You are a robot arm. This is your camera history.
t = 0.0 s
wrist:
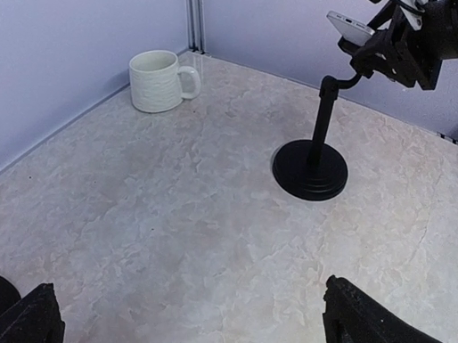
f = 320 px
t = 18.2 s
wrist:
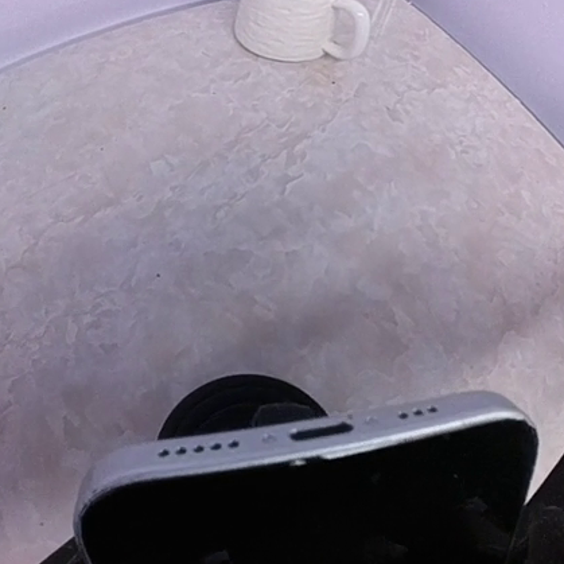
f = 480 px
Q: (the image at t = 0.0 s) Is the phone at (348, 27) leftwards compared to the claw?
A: no
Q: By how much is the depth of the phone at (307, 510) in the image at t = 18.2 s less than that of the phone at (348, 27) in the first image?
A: 23.6cm
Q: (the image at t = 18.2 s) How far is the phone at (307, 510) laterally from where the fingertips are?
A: left 0.3cm
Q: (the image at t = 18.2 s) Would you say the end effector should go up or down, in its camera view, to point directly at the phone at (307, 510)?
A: up
